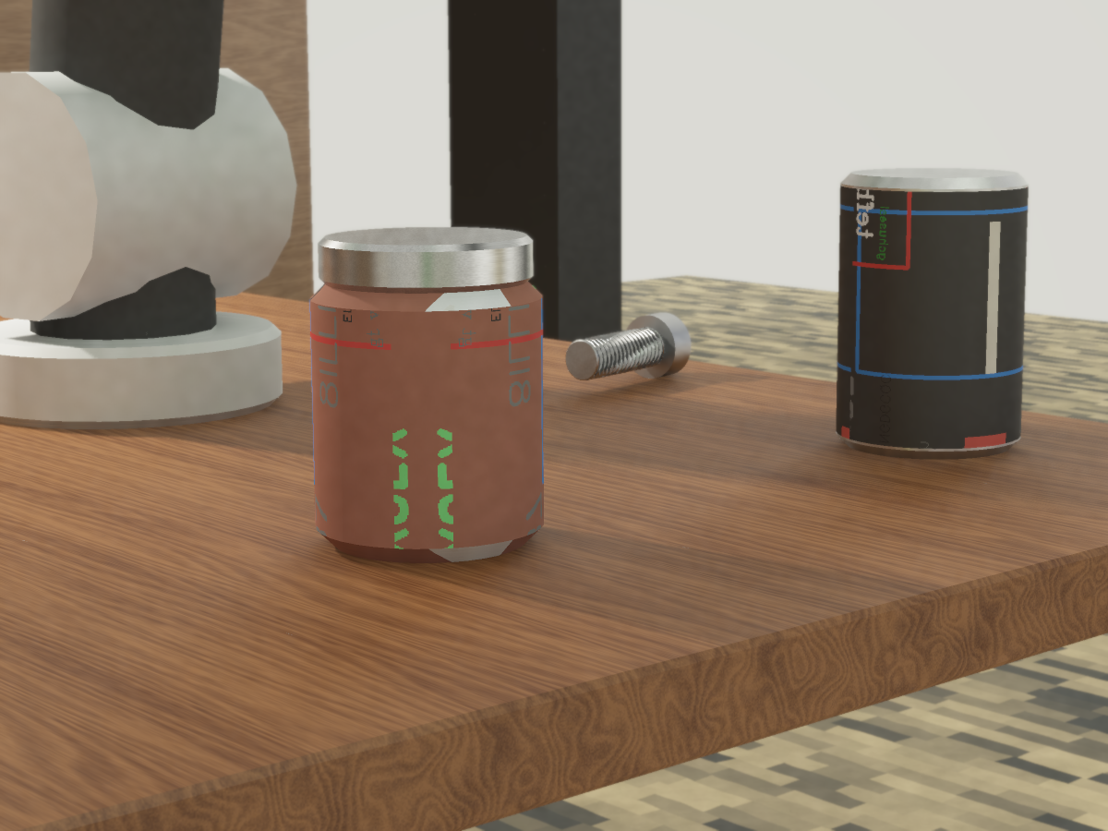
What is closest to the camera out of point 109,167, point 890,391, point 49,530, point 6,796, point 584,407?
point 6,796

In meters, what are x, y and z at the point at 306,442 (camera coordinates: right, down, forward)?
(-0.102, 0.011, 0.901)

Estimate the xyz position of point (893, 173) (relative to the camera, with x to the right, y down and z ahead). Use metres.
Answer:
(0.135, -0.097, 0.870)

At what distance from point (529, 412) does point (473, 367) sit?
0.029m

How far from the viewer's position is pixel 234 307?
1.357 meters

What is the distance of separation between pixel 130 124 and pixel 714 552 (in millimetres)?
364

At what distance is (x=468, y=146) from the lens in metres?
3.556

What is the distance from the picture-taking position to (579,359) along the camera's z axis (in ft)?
3.345

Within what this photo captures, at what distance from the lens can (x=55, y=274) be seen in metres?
0.928

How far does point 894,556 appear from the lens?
699 millimetres

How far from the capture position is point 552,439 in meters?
0.904

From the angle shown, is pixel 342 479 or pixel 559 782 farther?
pixel 342 479

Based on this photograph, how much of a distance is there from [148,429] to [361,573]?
0.919ft

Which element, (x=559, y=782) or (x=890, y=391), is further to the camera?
(x=890, y=391)

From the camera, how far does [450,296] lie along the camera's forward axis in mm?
678

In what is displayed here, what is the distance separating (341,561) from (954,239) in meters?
0.287

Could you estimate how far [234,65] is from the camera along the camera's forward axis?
218.31 inches
